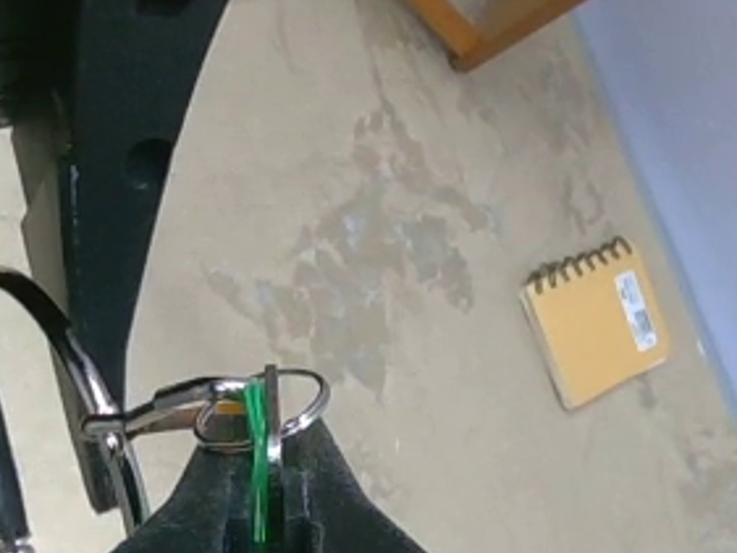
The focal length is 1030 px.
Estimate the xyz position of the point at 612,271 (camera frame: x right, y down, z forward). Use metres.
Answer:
(0.153, -0.003, 0.672)

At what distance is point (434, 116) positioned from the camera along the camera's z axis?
2.067 feet

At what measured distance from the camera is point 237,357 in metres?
0.515

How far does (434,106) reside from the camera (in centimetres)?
63.3

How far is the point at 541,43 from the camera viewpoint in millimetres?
702

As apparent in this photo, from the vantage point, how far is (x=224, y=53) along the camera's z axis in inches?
21.76

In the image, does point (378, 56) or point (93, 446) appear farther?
point (378, 56)

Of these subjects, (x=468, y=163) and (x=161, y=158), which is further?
(x=468, y=163)

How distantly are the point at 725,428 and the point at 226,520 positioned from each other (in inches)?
26.62

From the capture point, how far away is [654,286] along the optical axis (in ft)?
2.284

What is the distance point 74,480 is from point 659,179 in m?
0.471

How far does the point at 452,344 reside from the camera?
1.959ft

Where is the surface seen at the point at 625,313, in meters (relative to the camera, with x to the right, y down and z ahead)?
(0.162, 0.024, 0.670)

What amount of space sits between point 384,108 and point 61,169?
1.530 ft

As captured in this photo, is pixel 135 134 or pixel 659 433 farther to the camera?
pixel 659 433

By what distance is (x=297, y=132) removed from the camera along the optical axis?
1.867 ft

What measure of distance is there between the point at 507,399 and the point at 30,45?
48.2 cm

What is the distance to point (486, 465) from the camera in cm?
59.1

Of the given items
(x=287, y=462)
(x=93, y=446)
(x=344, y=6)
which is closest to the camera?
(x=287, y=462)

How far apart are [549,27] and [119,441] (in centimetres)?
58.5

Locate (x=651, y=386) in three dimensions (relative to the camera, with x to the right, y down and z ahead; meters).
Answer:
(0.183, 0.072, 0.686)

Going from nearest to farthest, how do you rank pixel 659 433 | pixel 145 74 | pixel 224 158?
pixel 145 74
pixel 224 158
pixel 659 433

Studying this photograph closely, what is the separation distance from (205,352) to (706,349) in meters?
0.387
